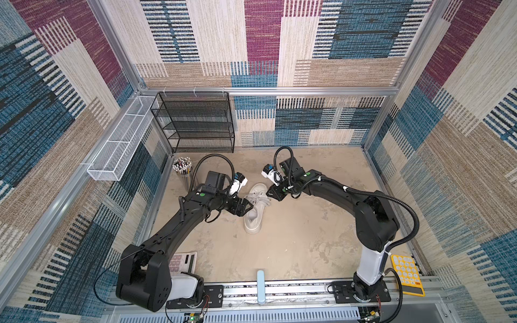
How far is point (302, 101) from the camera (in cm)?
103.8
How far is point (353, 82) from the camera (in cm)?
95.9
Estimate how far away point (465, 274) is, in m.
0.675
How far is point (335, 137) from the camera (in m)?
1.219
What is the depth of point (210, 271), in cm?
81.0
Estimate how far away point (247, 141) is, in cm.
122.4
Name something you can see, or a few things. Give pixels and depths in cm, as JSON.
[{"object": "clear tube of coloured pencils", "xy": [183, 166], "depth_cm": 90.5}, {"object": "yellow calculator", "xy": [406, 265], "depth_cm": 80.4}, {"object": "white wire mesh basket", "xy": [113, 158], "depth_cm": 72.9}, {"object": "black wire mesh shelf", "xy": [189, 120], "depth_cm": 110.5}]
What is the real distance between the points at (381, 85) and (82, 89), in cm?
119.4
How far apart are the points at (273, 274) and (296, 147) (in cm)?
73.4
